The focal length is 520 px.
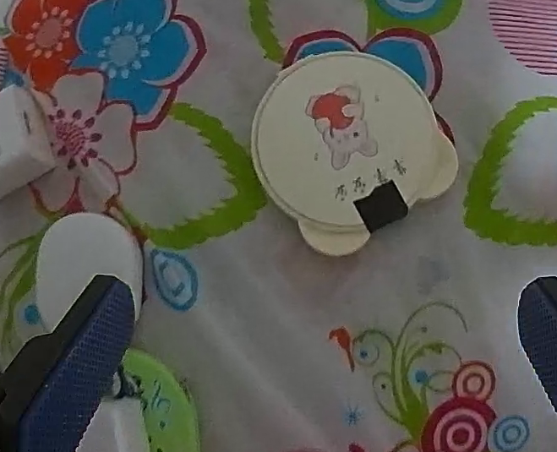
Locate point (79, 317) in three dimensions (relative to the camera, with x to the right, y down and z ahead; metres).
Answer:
(-0.041, 0.020, 0.102)

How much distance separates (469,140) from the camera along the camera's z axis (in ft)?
0.67

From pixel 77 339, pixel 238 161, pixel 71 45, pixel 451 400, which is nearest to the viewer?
pixel 77 339

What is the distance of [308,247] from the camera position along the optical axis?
0.680 ft

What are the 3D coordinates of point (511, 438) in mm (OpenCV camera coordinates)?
(91, 91, 185)

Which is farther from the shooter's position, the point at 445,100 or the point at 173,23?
the point at 173,23

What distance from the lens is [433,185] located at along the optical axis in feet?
0.64

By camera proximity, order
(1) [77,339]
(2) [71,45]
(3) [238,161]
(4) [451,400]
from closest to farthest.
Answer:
(1) [77,339] < (4) [451,400] < (3) [238,161] < (2) [71,45]

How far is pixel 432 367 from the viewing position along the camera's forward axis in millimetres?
194

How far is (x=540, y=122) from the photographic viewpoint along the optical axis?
199mm

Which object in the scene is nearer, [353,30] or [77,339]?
[77,339]

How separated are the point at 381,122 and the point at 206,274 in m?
0.09

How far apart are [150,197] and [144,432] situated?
98 millimetres

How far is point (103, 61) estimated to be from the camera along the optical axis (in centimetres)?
23.1

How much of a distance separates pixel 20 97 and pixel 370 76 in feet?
0.52

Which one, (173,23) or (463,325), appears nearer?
(463,325)

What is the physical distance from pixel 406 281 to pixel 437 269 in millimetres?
13

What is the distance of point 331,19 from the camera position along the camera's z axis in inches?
8.57

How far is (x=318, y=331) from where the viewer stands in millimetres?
202

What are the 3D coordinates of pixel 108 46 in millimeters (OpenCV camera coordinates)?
(-84, -83, 232)

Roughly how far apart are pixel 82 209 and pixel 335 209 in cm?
11.3

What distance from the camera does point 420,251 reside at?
20.1 centimetres

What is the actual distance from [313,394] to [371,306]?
4.2cm
